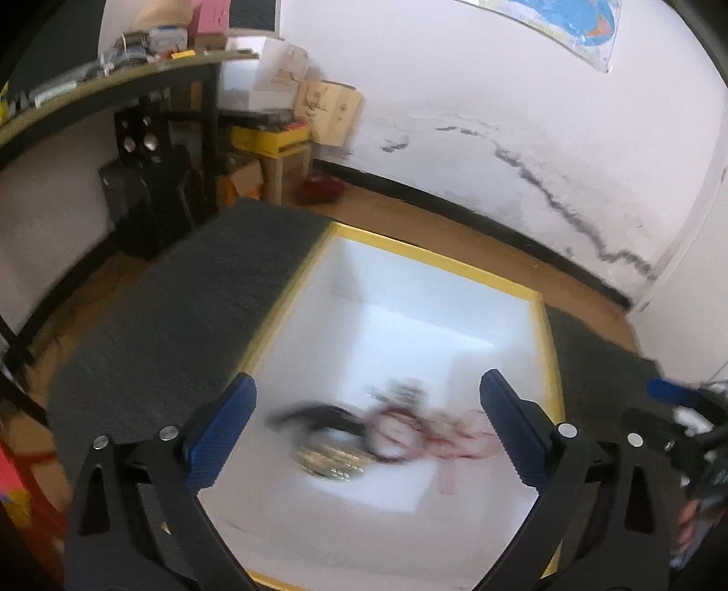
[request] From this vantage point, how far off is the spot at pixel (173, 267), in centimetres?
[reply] 33.3 cm or so.
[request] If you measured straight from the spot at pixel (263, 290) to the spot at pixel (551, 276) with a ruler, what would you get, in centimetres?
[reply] They're about 164.4 cm apart.
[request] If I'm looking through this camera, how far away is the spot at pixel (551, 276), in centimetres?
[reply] It's about 140.4 cm away.
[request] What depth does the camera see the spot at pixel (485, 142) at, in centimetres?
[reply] I'd estimate 120.4 cm.
